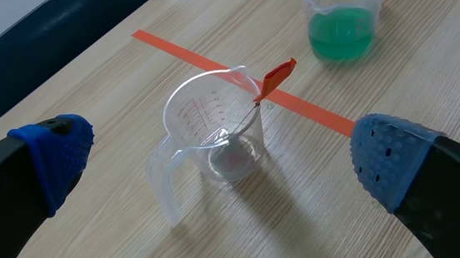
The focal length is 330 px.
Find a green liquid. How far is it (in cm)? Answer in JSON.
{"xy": [340, 34], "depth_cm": 37.5}
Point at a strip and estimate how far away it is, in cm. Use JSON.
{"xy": [338, 123], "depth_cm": 34.5}
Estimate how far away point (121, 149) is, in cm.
41.8
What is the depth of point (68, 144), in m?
0.095
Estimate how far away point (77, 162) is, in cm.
10.0
